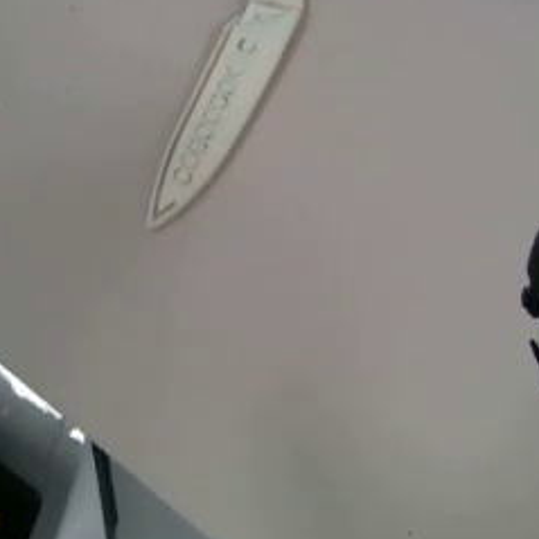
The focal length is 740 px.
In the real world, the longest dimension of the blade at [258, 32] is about one hundred four millimetres.
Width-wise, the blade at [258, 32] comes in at twenty-six millimetres.
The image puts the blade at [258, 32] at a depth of three hundred six millimetres.
